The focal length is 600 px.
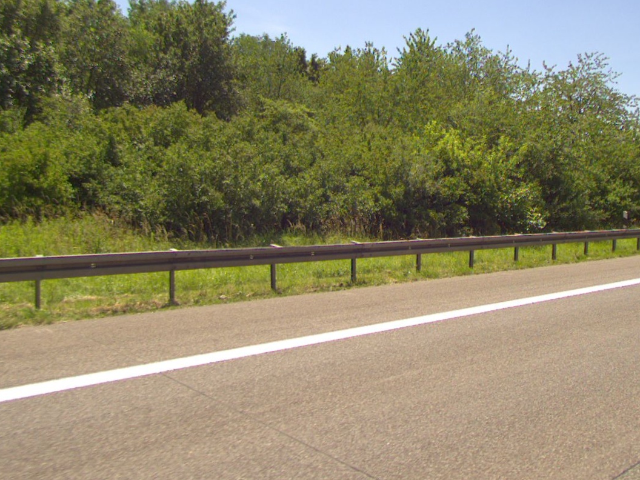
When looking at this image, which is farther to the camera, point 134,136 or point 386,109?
point 386,109

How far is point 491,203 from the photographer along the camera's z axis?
21638 millimetres

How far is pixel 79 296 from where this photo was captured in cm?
1021

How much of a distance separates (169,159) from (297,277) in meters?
5.13

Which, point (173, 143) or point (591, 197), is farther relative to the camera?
point (591, 197)

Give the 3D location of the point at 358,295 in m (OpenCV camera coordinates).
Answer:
(0.63, 0.86, 9.82)

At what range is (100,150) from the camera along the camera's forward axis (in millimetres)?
18127

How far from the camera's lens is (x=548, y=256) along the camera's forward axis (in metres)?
17.4

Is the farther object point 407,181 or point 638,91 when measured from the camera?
point 638,91

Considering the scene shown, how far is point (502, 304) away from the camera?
9418mm

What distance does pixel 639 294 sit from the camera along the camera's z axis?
9990 mm

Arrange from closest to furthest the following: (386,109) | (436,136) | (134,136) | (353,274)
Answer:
(353,274), (134,136), (436,136), (386,109)

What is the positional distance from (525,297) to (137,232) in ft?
31.0

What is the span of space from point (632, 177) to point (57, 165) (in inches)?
1240

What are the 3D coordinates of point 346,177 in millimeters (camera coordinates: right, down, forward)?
(953, -2134, 21103)

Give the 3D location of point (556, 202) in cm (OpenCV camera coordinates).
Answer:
(1024, -159, 2575)

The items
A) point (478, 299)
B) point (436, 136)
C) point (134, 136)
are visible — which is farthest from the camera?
point (436, 136)

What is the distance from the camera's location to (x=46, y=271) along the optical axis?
8169 millimetres

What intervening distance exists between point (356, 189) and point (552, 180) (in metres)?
12.0

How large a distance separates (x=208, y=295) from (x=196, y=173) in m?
6.36

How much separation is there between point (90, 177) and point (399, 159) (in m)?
9.89

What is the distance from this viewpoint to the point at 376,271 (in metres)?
13.9

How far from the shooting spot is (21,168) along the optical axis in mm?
14571
